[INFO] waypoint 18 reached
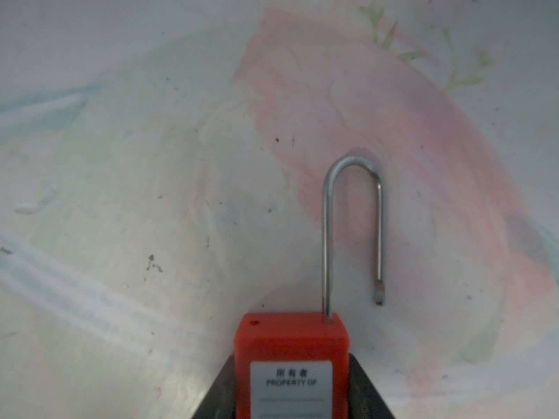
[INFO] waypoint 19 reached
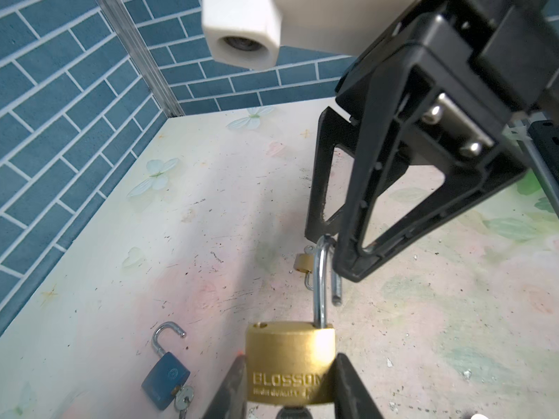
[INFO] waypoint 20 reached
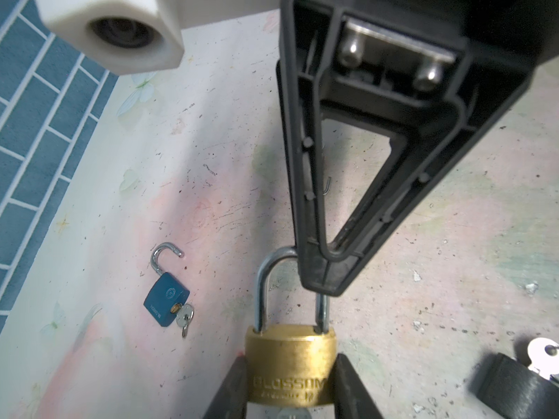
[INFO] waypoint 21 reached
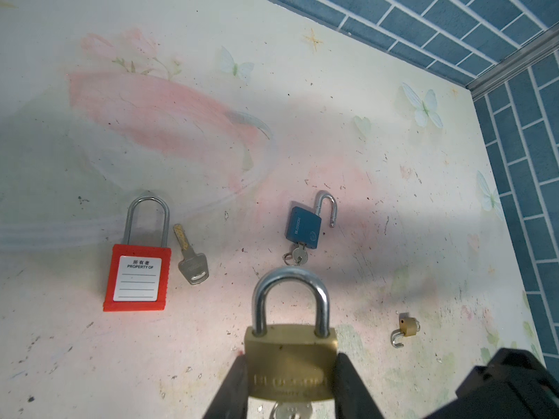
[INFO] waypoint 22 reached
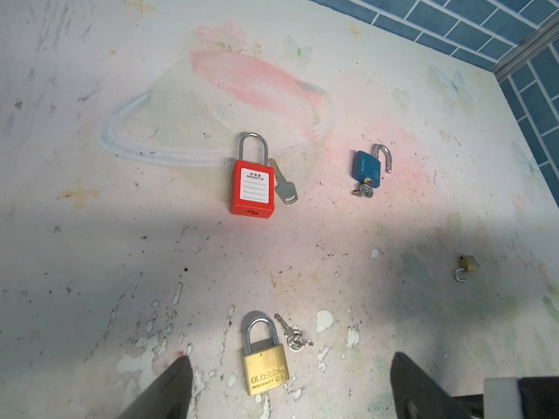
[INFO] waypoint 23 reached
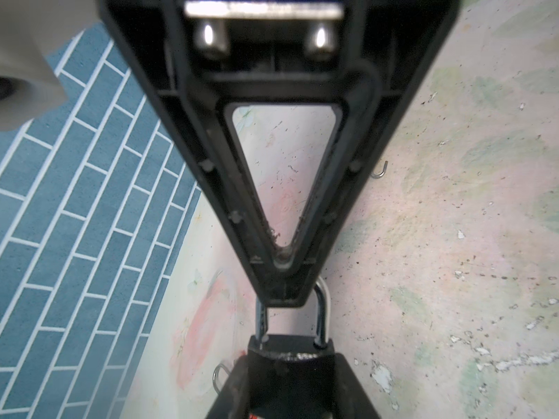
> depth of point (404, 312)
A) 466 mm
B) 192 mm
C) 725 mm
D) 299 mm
B)
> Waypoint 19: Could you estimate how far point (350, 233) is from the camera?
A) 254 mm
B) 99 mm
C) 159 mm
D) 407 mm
B)
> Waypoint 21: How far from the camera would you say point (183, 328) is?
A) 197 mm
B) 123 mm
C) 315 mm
A)
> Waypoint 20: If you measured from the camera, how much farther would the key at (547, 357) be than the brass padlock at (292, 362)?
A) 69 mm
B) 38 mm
B)
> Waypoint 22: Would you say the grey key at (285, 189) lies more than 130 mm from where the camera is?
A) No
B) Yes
B)
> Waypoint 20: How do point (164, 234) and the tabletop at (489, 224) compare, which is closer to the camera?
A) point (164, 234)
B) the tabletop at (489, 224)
B)
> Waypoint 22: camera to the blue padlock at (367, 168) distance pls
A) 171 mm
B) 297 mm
B)
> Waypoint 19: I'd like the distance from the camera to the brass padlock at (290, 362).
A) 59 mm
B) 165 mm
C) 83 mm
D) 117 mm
C)
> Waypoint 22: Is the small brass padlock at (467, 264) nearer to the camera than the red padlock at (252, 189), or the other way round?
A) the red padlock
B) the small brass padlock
A)
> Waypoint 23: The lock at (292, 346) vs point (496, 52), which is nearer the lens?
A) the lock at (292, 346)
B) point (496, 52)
A)
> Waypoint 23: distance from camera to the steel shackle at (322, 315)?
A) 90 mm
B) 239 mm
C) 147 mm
A)
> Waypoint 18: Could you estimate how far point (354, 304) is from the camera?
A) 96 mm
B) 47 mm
A)
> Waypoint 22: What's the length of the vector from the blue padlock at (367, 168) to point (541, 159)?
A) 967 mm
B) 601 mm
B)
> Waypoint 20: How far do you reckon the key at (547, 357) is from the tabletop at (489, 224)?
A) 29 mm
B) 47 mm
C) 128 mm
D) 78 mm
D)
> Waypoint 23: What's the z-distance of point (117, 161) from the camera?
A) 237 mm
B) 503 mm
B)
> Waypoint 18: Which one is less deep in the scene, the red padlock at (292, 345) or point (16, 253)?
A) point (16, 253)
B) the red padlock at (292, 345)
B)
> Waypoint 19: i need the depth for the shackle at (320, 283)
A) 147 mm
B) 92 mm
B)
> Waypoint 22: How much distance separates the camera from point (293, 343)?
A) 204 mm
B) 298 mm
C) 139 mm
A)
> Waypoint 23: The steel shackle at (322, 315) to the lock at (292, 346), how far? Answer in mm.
16 mm
